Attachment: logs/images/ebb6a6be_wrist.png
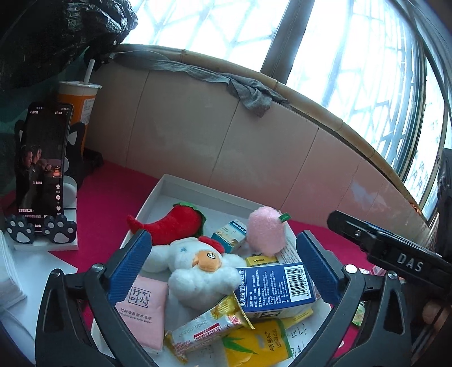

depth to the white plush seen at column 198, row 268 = 143 millimeters
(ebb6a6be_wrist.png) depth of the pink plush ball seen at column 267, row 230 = 242 millimeters
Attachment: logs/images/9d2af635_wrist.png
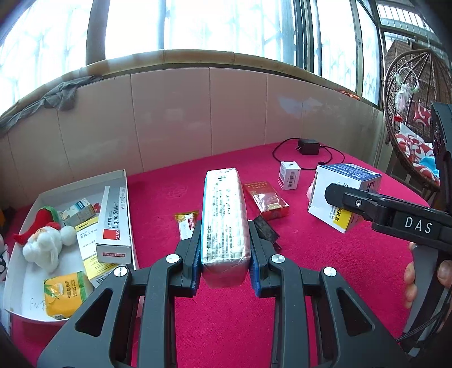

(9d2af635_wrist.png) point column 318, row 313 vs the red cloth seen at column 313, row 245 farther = The red cloth seen at column 313, row 245
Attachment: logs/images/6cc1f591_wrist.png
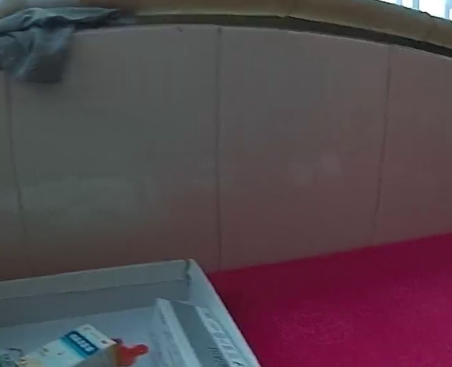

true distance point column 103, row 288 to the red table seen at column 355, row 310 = 228 millimeters
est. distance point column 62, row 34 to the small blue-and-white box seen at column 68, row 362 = 269 millimeters
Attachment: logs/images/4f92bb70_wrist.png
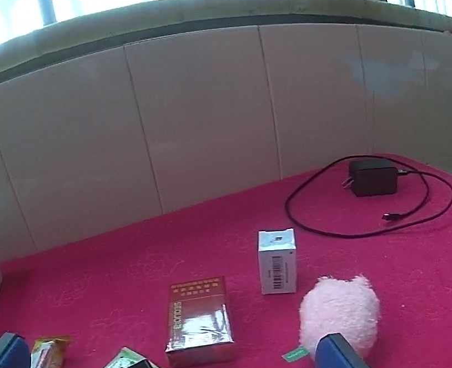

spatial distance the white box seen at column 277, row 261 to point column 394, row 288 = 120 millimeters
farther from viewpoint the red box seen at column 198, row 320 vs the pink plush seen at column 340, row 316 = The red box
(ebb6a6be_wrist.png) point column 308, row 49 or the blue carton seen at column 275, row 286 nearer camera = The blue carton seen at column 275, row 286
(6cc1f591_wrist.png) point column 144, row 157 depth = 383 millimeters
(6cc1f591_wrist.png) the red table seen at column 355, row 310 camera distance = 345 millimeters
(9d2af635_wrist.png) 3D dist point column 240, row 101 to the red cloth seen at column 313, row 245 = 424 millimeters
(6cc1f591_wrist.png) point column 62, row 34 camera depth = 327 millimeters
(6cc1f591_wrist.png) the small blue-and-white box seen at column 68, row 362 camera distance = 235 millimeters
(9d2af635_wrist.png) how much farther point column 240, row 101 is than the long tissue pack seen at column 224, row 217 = 370 millimeters
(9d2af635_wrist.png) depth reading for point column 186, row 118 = 418 millimeters
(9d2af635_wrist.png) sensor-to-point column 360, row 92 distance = 1012 millimeters
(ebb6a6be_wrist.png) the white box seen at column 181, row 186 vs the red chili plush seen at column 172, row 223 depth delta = 116 millimeters
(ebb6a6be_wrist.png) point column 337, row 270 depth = 63 millimeters
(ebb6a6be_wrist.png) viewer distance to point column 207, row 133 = 343 millimeters
